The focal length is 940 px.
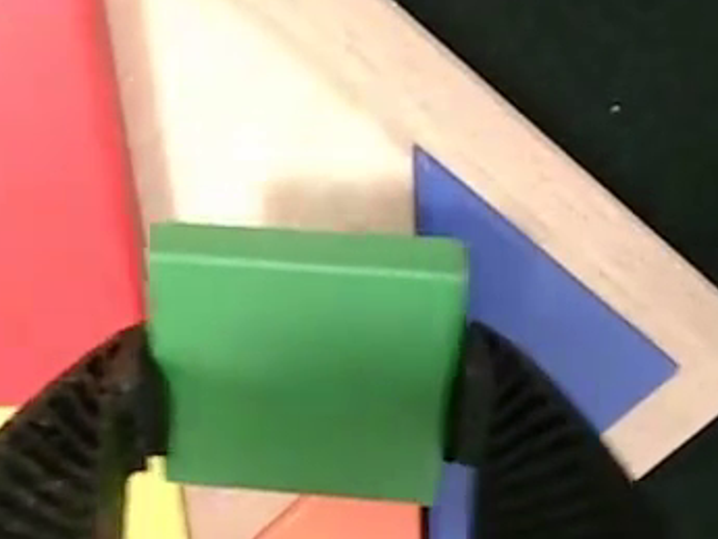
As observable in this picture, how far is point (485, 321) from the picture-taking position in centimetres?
13.4

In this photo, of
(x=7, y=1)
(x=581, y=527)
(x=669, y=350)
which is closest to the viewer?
(x=581, y=527)

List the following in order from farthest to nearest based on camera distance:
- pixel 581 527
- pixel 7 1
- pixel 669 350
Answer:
pixel 669 350 → pixel 7 1 → pixel 581 527

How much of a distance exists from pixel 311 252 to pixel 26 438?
38mm

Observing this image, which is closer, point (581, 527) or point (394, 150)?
point (581, 527)

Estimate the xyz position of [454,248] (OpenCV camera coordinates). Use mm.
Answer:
(12, -3, 114)

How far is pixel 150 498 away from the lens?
145mm

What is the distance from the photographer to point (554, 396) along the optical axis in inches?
4.41

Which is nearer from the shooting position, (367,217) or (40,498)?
(40,498)

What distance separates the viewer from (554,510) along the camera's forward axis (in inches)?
3.77

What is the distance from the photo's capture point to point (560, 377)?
0.138 metres

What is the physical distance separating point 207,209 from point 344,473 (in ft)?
0.131

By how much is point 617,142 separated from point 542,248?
0.017 metres

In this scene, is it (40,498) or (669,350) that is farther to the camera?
(669,350)

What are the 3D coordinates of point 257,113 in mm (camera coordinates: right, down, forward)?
(-13, -20, 122)

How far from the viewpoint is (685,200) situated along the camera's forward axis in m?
0.129

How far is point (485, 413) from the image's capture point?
0.357ft

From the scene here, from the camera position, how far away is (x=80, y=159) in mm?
123

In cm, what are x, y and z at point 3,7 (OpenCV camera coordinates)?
(-4.4, -3.2, 11.4)

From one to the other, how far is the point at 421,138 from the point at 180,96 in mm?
32

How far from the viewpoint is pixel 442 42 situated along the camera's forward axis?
119 millimetres

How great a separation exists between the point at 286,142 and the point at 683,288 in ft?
0.191
